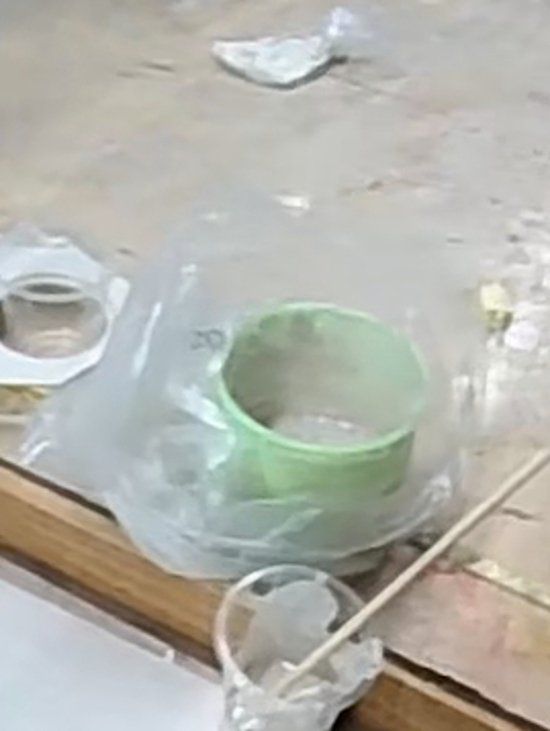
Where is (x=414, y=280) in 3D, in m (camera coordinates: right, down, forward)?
(0.084, -0.050, 0.804)

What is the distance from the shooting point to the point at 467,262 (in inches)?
32.78

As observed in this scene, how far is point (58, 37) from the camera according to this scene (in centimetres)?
97.4

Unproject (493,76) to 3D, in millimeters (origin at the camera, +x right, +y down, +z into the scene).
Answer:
(162, -213, 1002)

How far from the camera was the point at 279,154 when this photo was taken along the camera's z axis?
0.902 meters

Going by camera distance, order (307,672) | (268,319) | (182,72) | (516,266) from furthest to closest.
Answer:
(182,72), (516,266), (268,319), (307,672)

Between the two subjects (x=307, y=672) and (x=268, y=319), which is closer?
(x=307, y=672)

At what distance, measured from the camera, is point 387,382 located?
629 mm

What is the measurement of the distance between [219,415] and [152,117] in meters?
0.386

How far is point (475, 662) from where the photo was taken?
61.0 centimetres

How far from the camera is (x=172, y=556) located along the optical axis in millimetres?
568

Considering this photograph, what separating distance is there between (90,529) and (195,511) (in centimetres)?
5.5

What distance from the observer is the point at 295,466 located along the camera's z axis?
577 millimetres

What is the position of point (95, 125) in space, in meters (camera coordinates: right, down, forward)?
(-0.120, -0.160, 0.902)

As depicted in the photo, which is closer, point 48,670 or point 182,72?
point 48,670

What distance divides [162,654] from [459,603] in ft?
0.488

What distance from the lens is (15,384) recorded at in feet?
2.277

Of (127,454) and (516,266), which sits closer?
(127,454)

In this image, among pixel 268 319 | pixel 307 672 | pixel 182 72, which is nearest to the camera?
pixel 307 672

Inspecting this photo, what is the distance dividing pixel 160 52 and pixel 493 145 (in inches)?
9.81

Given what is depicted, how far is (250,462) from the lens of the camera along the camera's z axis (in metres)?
0.576

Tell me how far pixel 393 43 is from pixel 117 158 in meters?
0.246

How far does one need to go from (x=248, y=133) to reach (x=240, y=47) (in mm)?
100
